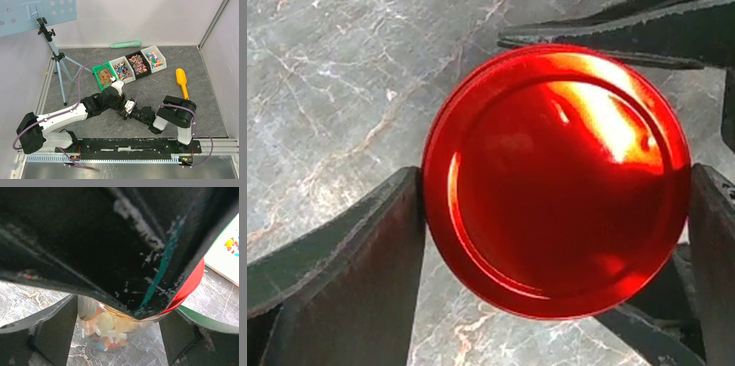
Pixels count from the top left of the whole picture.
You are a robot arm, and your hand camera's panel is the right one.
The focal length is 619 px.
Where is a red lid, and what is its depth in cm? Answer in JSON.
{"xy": [557, 178], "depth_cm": 13.6}
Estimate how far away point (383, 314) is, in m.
0.105
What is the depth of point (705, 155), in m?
0.276
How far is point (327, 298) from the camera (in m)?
0.081
